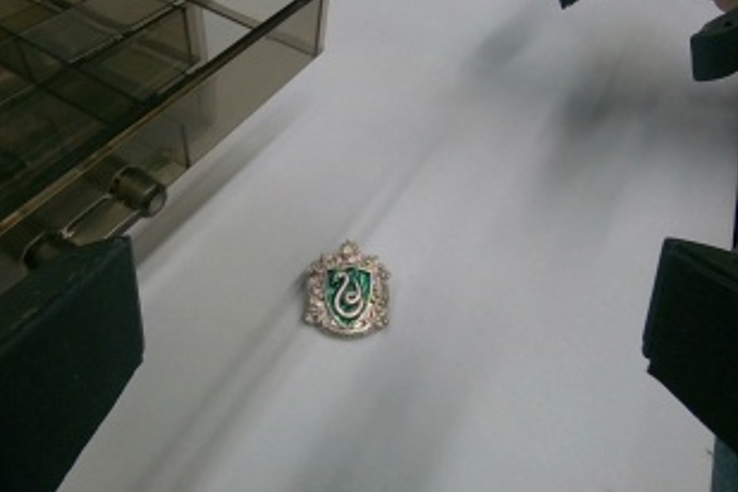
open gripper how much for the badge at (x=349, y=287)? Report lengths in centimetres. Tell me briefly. Edge to edge, the badge at (x=349, y=287) spans 3.3 centimetres.
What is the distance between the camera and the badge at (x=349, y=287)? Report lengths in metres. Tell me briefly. Looking through the camera, the badge at (x=349, y=287) is about 0.209 metres away.
